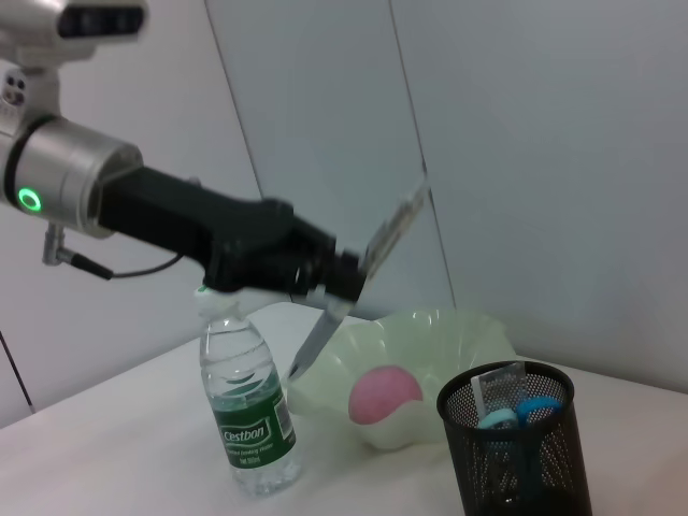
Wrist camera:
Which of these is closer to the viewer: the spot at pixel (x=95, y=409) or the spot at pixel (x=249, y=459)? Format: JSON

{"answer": "spot at pixel (x=249, y=459)"}

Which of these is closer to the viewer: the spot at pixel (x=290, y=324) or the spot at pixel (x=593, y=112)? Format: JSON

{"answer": "spot at pixel (x=593, y=112)"}

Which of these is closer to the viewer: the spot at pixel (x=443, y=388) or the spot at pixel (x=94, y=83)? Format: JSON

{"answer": "spot at pixel (x=443, y=388)"}

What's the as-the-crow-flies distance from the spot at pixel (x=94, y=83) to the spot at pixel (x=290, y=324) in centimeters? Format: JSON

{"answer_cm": 42.0}

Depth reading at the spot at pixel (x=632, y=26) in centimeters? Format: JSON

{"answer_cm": 46.1}

